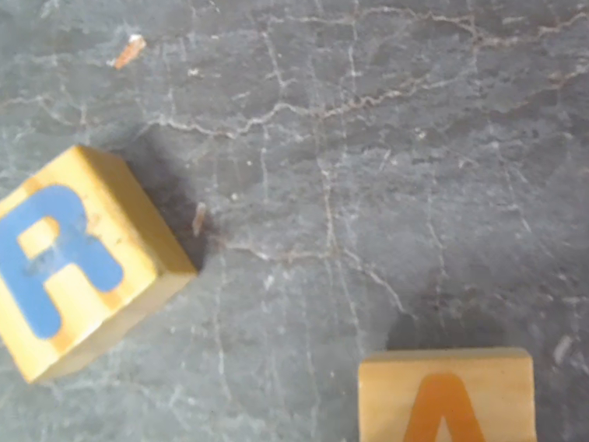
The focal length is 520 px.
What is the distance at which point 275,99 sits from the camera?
122 millimetres

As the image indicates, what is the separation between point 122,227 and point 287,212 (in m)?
0.030

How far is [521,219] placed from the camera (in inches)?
4.04

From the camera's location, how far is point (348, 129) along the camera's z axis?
116mm

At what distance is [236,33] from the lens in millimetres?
126

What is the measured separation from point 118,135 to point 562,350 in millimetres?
106

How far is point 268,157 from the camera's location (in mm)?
121

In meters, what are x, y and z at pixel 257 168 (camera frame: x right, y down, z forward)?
(-0.007, -0.011, 0.121)

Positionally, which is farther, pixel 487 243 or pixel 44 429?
pixel 44 429

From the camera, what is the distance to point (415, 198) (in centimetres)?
11.0

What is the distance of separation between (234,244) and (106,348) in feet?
0.106

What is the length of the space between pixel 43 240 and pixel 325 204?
0.171 ft

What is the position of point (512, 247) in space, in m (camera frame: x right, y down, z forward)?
(0.045, 0.005, 0.103)

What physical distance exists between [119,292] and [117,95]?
45mm

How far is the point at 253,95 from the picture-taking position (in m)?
0.124

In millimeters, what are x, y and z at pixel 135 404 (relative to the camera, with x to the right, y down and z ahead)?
(-30, 35, 124)

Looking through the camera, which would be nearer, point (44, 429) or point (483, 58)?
point (483, 58)

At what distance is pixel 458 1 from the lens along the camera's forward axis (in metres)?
0.112

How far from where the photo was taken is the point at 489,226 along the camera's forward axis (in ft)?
0.343

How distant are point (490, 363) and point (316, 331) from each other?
0.128 ft
